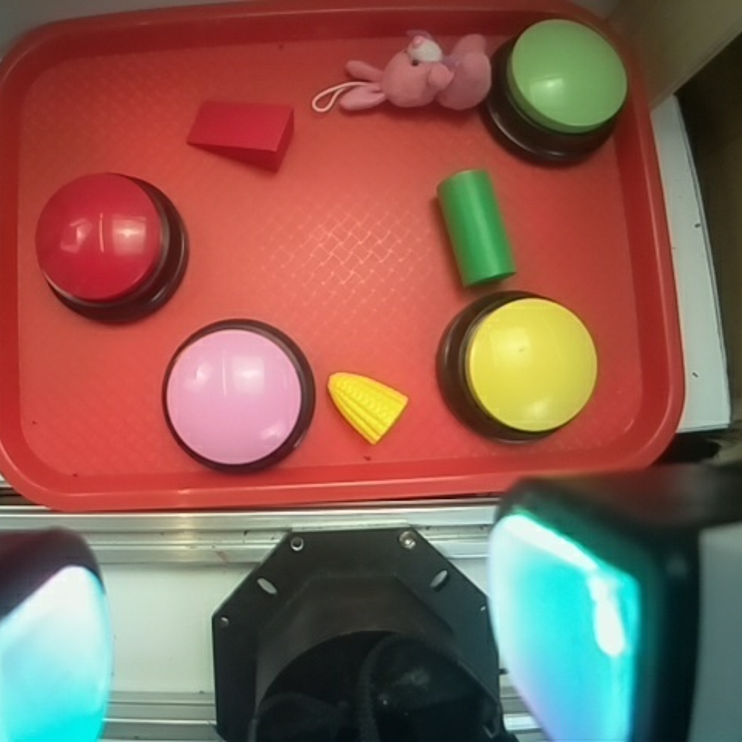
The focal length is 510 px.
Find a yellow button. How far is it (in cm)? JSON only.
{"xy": [529, 365], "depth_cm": 26.2}
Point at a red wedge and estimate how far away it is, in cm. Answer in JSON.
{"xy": [241, 130], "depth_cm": 29.5}
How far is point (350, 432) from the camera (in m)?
0.295
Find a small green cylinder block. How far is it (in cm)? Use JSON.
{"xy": [473, 228], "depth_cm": 27.6}
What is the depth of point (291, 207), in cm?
30.5
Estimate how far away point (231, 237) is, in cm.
30.4
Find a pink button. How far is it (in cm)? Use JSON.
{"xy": [235, 398], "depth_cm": 26.3}
